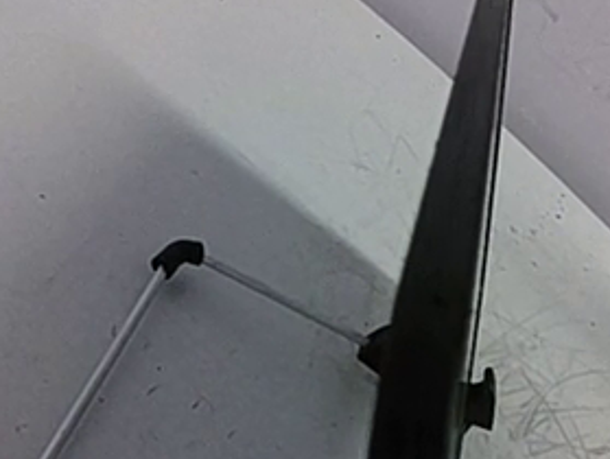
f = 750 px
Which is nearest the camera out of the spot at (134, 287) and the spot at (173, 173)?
The spot at (134, 287).
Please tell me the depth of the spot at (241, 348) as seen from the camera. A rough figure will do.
Approx. 33 cm.
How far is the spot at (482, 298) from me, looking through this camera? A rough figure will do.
Approx. 45 cm.
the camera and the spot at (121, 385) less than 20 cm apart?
Nope.
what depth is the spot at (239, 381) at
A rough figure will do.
Approx. 31 cm.
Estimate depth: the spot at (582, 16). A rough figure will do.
Approx. 65 cm.
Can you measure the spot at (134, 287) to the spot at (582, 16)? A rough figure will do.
Approx. 52 cm.
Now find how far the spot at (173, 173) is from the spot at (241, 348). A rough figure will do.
Approx. 11 cm.
